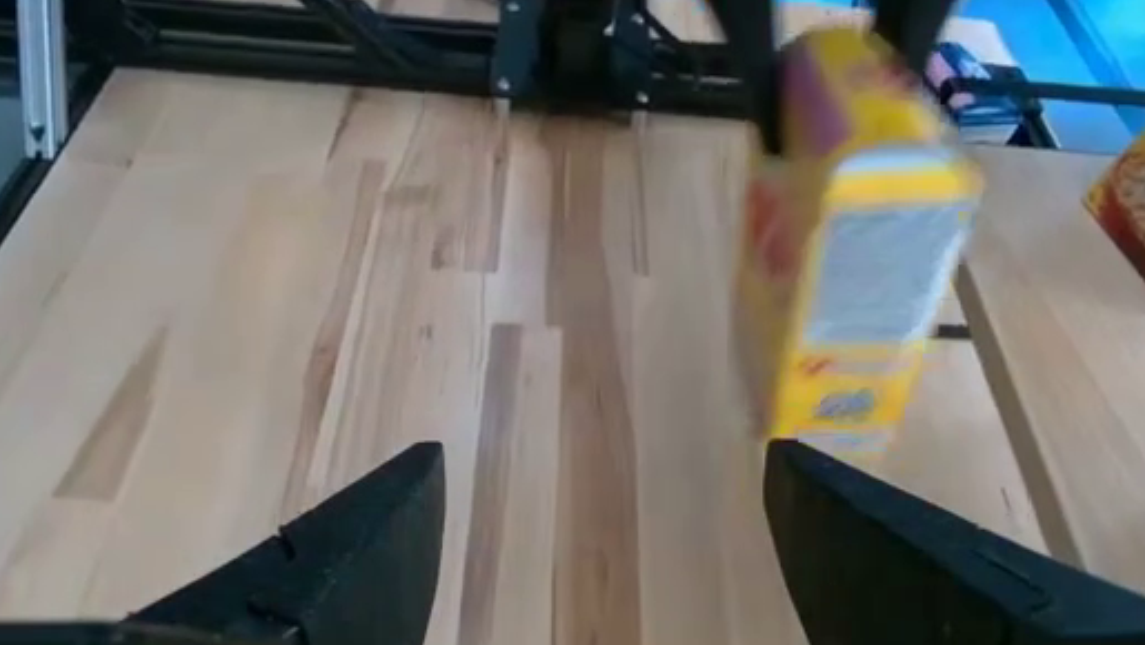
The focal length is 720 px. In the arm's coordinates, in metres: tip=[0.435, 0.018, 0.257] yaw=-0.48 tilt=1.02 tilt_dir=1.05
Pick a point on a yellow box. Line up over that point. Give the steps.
Yellow box: at (848, 223)
Going straight down, the gripper lands: below the picture
Gap right in the picture ≈ 0.067 m
Gap up in the picture ≈ 0.082 m
Picture right, in the arm's axes = (cos(yaw), sin(yaw)) = (cos(-0.48), sin(-0.48)) = (0.887, -0.462)
Picture up, in the arm's axes = (-sin(yaw), cos(yaw)) = (0.462, 0.887)
Move = gap right × picture right + gap up × picture up = 0.067 × (0.887, -0.462) + 0.082 × (0.462, 0.887) = (0.097, 0.042) m
Target = tip + move = (0.435, 0.018) + (0.097, 0.042) = (0.532, 0.060) m
Length of the move = √(0.097² + 0.042²) = 0.106 m
Lined up already (within 0.02 m)? 0.106 ≥ 0.02, so no
